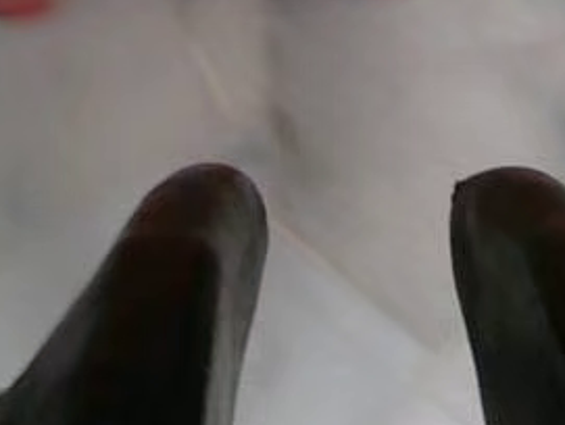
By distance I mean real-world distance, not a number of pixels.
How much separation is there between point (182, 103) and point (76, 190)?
10.3cm

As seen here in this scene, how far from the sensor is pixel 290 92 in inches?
25.45

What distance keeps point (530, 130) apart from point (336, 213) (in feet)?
0.56

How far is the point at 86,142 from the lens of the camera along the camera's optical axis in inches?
24.91

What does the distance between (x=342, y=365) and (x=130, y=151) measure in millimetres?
232

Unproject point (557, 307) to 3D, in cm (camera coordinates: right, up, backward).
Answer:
(2.2, -0.8, -6.9)

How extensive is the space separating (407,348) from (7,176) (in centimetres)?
33.2

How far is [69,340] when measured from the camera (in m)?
0.07

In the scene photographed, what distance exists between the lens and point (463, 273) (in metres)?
0.10

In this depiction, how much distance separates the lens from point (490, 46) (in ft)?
2.16

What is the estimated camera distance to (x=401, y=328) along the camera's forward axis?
66.6cm

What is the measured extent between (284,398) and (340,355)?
0.05m

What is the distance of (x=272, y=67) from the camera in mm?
643

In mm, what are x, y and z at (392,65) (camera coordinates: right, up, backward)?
(85, 115, -652)

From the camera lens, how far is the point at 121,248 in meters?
0.08

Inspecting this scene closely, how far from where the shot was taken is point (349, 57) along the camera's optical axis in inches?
25.53

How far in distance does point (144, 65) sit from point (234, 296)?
57.7 cm

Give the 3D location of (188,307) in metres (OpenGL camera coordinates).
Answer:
(-0.008, -0.007, -0.068)
